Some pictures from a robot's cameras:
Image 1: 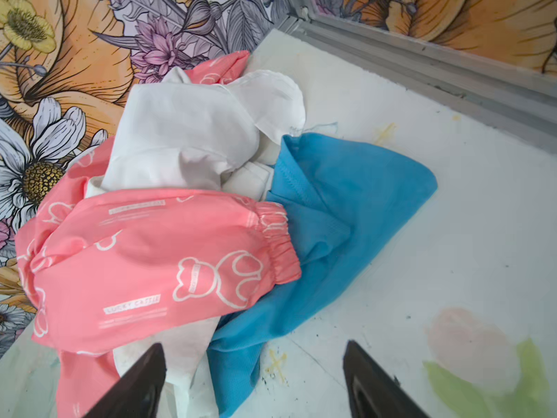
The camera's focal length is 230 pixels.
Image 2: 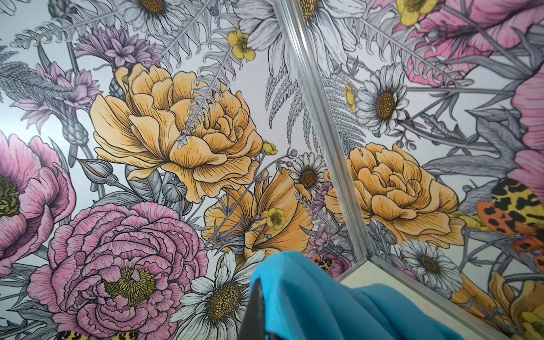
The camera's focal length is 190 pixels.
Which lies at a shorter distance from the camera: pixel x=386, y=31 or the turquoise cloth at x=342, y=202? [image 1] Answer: The turquoise cloth at x=342, y=202
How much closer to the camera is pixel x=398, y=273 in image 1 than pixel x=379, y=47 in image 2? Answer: 13.6 cm
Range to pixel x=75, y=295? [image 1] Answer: 14.4 cm
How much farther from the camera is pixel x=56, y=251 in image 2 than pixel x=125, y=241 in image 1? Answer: 24.3 cm
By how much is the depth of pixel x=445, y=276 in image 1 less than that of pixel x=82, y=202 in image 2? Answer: 21.5 cm
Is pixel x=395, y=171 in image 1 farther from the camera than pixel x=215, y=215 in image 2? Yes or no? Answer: No
